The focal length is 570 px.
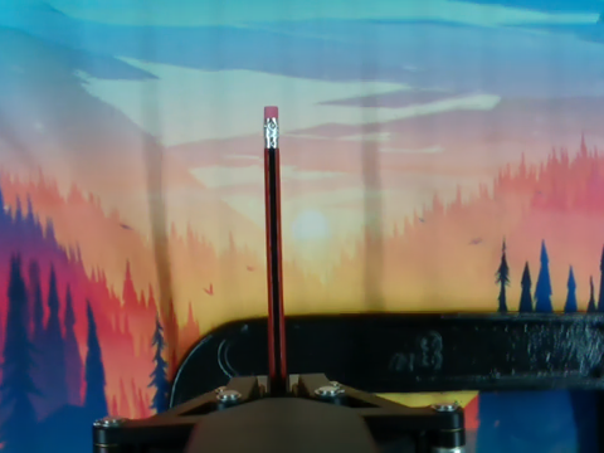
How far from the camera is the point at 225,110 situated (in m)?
0.33

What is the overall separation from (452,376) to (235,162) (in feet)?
0.59

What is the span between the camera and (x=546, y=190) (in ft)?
1.15

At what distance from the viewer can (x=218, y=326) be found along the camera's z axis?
0.33m

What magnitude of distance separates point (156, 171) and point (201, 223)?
0.130 feet

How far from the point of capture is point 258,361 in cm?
32.6

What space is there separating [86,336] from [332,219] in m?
0.16

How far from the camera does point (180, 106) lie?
32.9cm

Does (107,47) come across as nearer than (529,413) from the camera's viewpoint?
Yes

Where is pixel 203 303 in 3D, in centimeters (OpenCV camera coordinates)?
(-5.9, 4.6, 33.4)

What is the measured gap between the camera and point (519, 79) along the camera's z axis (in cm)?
34.6

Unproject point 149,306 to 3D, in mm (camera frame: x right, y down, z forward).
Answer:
(-90, 47, 331)

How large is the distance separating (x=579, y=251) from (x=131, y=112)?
280 millimetres

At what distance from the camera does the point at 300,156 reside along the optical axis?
0.34 meters

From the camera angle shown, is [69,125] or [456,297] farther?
[456,297]

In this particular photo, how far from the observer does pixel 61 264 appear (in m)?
0.33

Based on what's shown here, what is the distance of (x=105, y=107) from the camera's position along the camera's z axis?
0.32 m

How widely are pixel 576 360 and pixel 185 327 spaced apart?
9.19 inches

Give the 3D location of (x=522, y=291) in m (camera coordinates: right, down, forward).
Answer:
(0.134, 0.039, 0.351)

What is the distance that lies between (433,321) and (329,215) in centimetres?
8.8
